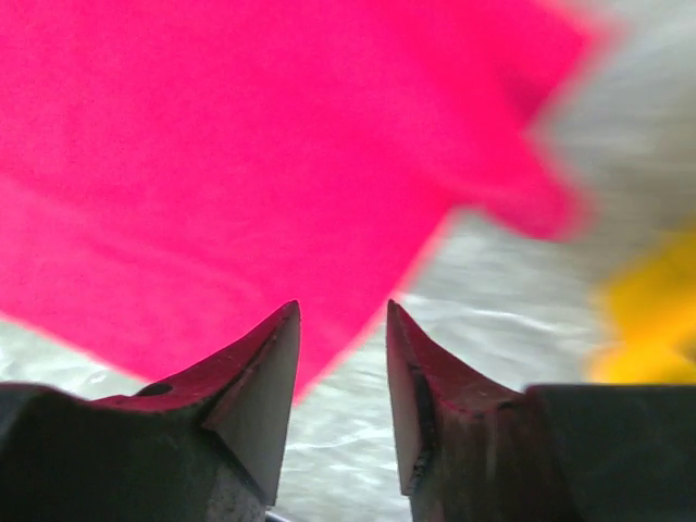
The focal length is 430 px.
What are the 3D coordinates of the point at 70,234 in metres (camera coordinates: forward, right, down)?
(0.254, -0.172, -0.015)

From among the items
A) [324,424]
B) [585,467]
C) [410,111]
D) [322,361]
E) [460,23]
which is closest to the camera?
[585,467]

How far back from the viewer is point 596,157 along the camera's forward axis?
0.18 meters

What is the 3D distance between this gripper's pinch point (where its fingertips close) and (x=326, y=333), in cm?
12.1

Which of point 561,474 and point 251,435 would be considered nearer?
point 561,474

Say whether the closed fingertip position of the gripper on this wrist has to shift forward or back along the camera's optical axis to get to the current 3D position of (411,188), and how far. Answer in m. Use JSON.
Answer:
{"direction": "forward", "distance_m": 0.055}

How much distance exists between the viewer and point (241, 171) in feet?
0.70

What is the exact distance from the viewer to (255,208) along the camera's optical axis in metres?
0.22

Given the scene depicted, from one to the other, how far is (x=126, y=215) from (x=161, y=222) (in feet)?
0.07

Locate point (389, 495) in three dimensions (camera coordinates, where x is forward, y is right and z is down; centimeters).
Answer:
(36.5, 2.9, 20.3)

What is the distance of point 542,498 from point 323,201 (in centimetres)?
19.0

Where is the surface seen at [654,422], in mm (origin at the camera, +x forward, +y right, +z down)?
(32, 22, 12)

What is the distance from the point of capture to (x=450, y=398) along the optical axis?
70 mm

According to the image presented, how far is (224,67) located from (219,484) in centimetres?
17.0

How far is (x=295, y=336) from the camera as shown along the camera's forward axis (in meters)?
0.15

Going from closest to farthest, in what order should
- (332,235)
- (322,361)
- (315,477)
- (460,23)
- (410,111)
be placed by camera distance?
(460,23) < (410,111) < (332,235) < (322,361) < (315,477)

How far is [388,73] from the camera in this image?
176mm

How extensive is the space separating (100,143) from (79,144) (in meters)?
0.01

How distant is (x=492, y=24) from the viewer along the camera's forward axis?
0.527 ft

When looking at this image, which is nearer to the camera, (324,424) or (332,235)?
(332,235)

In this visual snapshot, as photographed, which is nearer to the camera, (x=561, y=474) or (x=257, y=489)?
(x=561, y=474)

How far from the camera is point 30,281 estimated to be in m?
0.28

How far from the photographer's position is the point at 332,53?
0.576 ft

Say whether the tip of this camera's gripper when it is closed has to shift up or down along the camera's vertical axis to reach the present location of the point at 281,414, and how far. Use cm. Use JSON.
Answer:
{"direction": "down", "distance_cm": 2.7}

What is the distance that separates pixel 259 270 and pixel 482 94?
15.0cm

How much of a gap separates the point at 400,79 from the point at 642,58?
0.09 meters

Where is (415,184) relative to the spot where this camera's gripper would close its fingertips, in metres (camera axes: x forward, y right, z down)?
(0.053, 0.033, -0.054)
